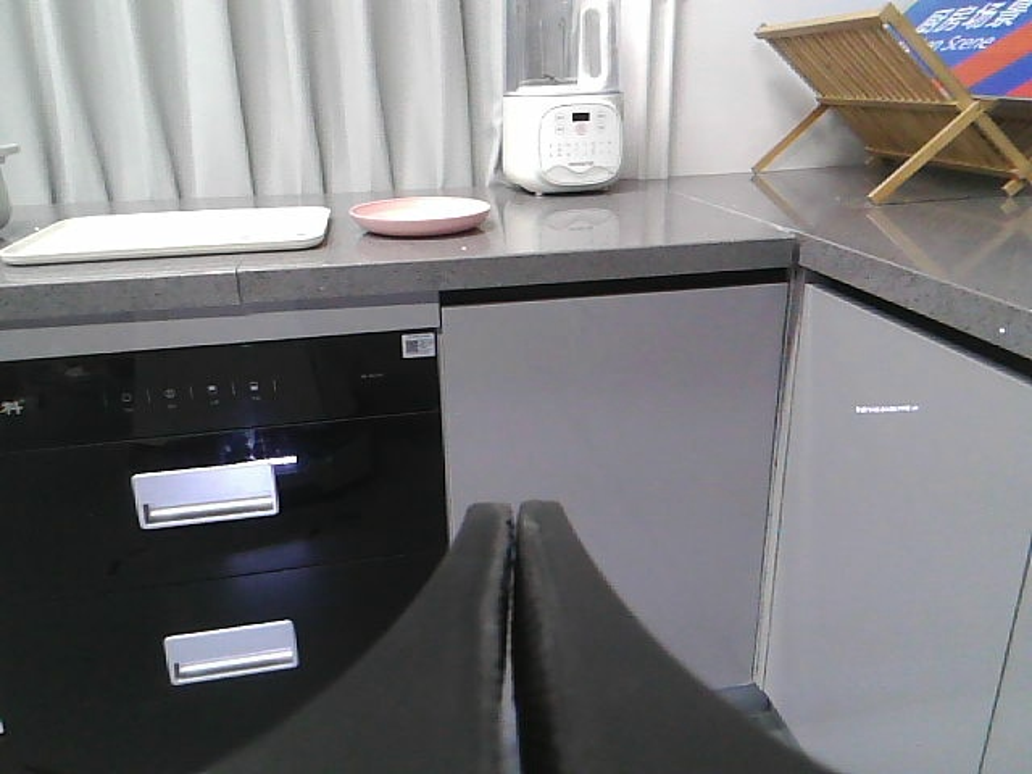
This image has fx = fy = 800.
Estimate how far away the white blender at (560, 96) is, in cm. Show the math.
Actual size: about 20.3 cm
Edge pixels: (503, 96), (621, 96)
Size in pixels = 621 - 503 = 118 px
Depth = focal length * actual size / size in pixels = 800 * 20.3 / 118 = 137.6 cm
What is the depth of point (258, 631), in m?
1.088
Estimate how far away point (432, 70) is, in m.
1.471
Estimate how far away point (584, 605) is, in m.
0.087
